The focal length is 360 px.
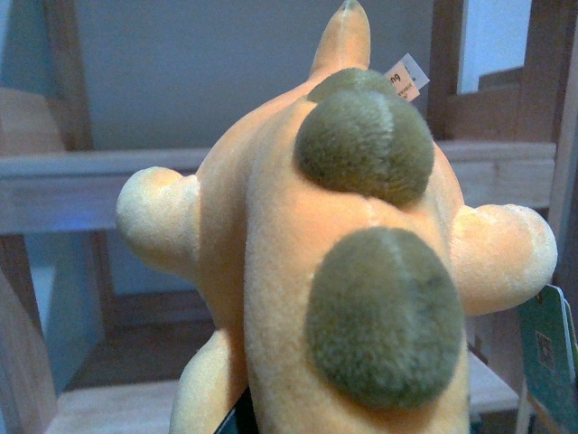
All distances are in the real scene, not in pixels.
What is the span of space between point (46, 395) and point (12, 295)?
13.7 cm

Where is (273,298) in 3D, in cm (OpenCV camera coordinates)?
(-0.3, 1.3, 6.0)

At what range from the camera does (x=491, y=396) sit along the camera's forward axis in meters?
0.50

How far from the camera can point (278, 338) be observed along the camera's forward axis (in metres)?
0.06

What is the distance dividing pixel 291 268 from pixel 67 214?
357 millimetres

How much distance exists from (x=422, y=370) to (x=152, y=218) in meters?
0.11

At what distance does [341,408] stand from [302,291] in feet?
0.06

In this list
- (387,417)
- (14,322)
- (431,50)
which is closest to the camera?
(387,417)

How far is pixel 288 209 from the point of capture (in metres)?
0.06

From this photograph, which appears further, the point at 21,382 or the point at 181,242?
the point at 21,382

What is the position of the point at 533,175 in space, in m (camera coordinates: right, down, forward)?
(0.255, -0.047, 0.372)

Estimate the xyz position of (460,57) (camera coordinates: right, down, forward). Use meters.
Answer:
(0.278, -0.265, 0.578)

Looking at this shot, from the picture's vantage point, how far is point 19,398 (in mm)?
375

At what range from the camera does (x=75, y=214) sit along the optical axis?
345mm

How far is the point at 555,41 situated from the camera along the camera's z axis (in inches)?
14.58

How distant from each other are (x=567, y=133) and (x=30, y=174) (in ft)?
1.74

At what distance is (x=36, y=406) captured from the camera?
39.9 centimetres

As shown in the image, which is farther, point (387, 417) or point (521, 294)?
point (521, 294)

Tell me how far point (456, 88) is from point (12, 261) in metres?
0.65

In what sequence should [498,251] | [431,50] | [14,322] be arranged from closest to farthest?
[498,251]
[14,322]
[431,50]

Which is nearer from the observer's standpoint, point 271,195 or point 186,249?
point 271,195

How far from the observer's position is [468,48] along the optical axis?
0.58 metres

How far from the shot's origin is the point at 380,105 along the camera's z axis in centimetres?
6.2
